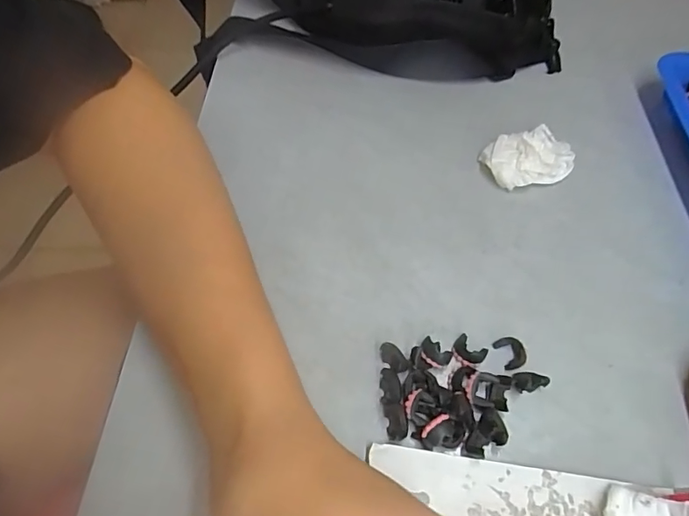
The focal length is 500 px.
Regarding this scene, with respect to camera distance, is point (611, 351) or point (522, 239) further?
point (522, 239)

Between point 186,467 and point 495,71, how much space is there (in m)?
0.308

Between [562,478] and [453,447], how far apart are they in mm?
47

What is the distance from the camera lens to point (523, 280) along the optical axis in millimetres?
264

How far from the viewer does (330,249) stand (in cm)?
27.2

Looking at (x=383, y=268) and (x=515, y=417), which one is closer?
(x=515, y=417)

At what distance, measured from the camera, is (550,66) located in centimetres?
35.8

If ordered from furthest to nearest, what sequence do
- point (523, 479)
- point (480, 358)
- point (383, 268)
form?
point (383, 268)
point (480, 358)
point (523, 479)

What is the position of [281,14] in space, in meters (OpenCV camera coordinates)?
(-0.045, -0.176, 0.363)

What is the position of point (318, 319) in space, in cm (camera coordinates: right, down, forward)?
(-1.3, 3.1, 25.1)

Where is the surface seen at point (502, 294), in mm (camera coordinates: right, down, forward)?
(83, 19, 261)

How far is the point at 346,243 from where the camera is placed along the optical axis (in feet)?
0.900

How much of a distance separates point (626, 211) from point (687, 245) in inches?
1.47

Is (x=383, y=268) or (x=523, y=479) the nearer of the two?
(x=523, y=479)

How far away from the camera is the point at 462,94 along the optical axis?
0.345m

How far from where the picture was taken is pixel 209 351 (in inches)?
7.30

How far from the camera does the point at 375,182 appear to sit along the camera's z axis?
11.85 inches

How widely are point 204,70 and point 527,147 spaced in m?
0.243

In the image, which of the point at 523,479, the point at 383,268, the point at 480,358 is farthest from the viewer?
the point at 383,268

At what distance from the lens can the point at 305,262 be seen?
268 mm

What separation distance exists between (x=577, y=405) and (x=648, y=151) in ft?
0.618

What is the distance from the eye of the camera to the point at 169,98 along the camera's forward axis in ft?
0.869

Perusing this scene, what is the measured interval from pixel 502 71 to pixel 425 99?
60 millimetres
